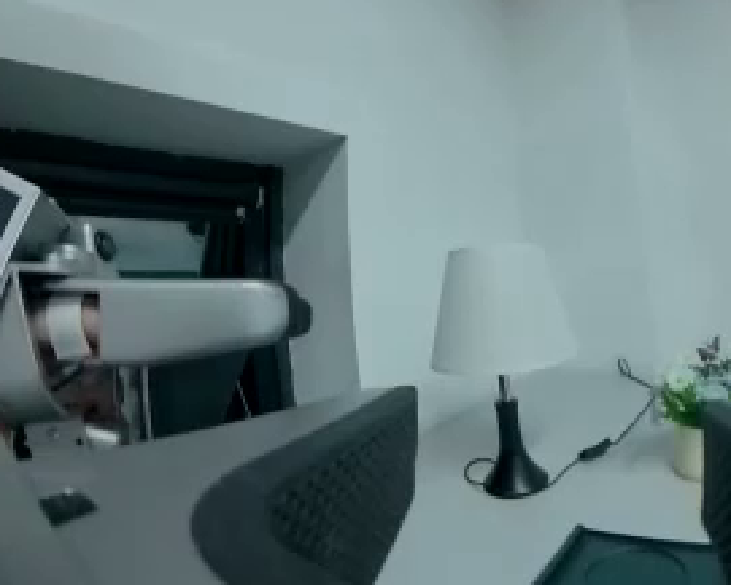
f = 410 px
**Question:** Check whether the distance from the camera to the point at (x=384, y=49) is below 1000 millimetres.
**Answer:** yes

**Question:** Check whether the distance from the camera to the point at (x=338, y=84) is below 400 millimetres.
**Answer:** no

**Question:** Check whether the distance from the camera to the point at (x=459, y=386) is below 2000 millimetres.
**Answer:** yes

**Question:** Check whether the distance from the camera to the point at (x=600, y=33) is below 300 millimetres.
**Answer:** no

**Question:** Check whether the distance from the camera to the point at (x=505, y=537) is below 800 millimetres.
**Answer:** yes

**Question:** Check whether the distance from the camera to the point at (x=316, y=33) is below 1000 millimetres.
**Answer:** yes

